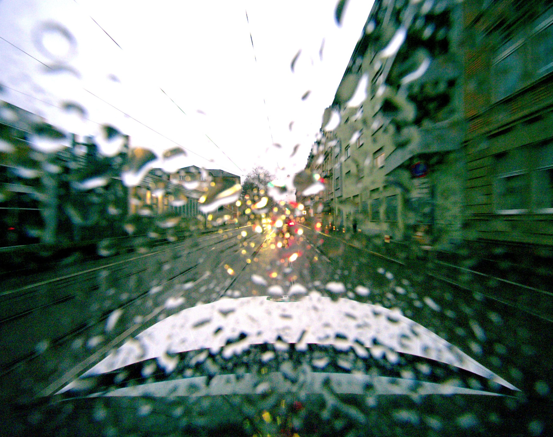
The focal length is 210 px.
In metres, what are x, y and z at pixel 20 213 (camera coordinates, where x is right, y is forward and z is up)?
(-13.72, 10.93, 0.22)

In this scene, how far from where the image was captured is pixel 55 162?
12.0 meters

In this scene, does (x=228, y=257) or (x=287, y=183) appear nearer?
(x=228, y=257)

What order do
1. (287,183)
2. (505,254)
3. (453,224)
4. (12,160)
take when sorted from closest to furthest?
(505,254), (453,224), (12,160), (287,183)

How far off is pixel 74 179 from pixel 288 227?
15040mm

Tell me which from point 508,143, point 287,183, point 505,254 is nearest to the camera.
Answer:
point 508,143

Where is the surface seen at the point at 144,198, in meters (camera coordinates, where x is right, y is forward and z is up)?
(-12.92, 19.74, 1.79)

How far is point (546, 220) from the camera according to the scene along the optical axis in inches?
213

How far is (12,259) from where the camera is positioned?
6.30m

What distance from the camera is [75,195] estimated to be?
494 inches

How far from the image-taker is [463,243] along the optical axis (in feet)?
25.6

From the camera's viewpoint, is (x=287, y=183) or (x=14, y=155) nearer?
(x=14, y=155)

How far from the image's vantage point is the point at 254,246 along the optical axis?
11.2 m

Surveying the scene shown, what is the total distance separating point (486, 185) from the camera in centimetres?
693

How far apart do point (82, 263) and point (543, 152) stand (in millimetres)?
15365

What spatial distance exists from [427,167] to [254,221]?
5587cm

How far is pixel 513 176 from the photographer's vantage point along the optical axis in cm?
670

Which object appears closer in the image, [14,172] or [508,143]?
[508,143]

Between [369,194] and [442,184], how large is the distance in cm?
791

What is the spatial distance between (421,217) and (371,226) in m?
9.07

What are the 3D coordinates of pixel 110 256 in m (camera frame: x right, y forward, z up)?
(-7.70, 9.38, -1.74)

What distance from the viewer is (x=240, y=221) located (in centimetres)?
7377

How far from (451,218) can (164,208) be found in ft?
80.6
